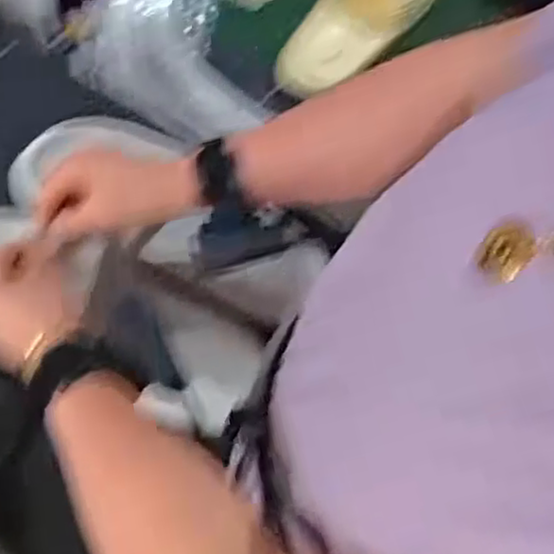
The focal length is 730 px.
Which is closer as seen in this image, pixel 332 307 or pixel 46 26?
pixel 332 307

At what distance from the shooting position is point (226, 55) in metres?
0.830

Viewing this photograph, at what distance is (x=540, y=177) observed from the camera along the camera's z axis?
28.6 cm

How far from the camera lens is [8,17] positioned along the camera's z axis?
2.478 feet

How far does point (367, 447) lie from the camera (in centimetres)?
31.1

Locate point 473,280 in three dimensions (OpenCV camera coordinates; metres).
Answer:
(0.074, 0.001, 0.289)

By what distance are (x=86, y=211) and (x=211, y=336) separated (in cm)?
14.7

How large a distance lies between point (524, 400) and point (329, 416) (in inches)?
5.58

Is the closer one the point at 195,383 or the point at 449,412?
the point at 449,412

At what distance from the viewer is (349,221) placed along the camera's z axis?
541 millimetres

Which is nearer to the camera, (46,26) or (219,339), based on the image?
(219,339)

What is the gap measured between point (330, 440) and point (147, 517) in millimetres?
110

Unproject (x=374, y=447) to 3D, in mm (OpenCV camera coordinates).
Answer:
(39, 68, 304)

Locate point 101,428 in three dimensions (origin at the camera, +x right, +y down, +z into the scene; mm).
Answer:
(-102, 88, 421)

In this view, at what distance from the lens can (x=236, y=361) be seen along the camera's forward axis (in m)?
0.587

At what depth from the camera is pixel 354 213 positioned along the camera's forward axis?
539mm

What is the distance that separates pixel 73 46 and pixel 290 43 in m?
0.251

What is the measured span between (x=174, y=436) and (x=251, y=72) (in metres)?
0.520

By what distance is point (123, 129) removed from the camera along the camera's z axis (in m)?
0.649

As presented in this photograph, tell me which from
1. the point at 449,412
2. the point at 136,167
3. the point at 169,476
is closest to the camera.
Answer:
the point at 449,412

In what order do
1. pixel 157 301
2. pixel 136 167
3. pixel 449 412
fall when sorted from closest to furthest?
pixel 449 412 → pixel 136 167 → pixel 157 301

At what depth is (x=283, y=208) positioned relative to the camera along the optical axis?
1.747 ft

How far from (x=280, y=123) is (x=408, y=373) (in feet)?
0.871
